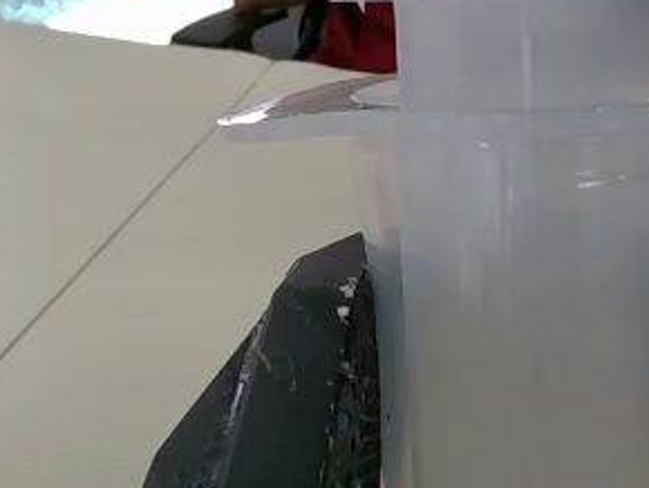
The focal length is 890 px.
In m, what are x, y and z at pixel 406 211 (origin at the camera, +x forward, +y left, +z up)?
(0.082, -0.008, 0.003)

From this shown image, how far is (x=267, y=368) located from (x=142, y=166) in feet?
1.301

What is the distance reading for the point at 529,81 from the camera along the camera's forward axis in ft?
0.251

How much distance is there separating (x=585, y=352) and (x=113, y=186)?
38.6 centimetres

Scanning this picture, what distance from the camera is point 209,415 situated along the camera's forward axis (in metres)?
0.073

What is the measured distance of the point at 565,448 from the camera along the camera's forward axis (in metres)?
0.081

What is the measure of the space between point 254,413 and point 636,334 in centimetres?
3.5

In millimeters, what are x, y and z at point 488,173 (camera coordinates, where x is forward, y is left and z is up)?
(76, -14, 6)

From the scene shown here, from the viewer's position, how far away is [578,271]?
0.077 metres

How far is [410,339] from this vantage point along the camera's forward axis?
0.279 feet

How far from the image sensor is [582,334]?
3.07 inches

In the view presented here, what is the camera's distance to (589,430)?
0.264 feet

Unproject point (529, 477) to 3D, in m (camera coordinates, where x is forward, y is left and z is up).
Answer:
(0.083, -0.019, -0.022)

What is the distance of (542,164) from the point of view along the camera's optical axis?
0.075 metres

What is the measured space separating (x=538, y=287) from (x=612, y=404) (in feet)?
0.044

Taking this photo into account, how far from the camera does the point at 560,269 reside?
7.7cm

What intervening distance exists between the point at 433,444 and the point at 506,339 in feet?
0.046
